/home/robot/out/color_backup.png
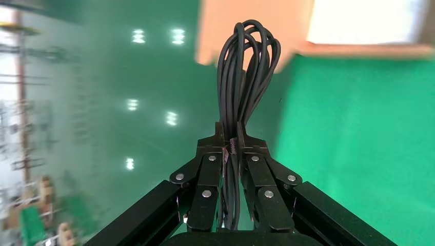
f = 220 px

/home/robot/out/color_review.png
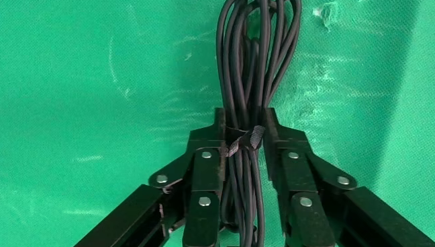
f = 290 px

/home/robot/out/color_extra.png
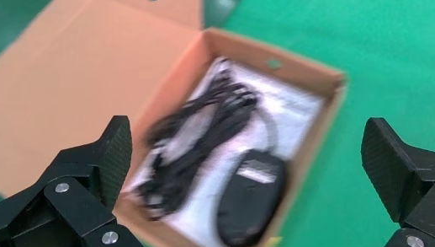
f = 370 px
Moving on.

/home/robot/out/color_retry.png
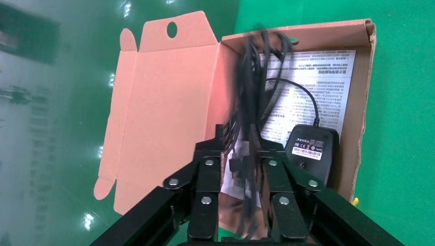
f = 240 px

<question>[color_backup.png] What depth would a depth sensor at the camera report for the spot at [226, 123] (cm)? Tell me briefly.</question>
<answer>Maybe 16.6 cm.</answer>
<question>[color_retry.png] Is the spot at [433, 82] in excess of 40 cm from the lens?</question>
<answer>nope</answer>
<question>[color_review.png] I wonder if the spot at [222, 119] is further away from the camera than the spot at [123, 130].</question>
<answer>nope</answer>
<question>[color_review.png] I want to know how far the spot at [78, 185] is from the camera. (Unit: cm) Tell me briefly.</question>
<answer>Close to 21.2 cm.</answer>
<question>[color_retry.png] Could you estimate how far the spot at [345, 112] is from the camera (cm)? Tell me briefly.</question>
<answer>24.1 cm.</answer>
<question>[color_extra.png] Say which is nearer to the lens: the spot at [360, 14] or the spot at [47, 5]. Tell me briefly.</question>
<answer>The spot at [360, 14], it seems.</answer>
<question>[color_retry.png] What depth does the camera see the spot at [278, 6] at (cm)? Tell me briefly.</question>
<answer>30.3 cm from the camera.</answer>
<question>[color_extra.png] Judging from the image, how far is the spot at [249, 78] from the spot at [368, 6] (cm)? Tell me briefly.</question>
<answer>Best guess: 16.5 cm.</answer>
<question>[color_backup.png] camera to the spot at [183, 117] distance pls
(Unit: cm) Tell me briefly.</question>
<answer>Roughly 64.9 cm from the viewpoint.</answer>
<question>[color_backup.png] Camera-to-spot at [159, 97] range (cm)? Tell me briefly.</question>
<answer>71.7 cm.</answer>
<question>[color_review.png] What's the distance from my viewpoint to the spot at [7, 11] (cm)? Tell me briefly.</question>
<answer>Close to 18.8 cm.</answer>
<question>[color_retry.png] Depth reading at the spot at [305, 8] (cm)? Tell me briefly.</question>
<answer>That's 28.2 cm.</answer>
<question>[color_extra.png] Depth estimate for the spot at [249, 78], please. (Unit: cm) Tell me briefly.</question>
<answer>41.9 cm or so.</answer>
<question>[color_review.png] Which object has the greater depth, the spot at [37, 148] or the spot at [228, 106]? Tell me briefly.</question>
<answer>The spot at [37, 148] is the farther one.</answer>
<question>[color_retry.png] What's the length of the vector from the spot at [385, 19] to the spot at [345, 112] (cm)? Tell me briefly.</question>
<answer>I get 9.9 cm.</answer>
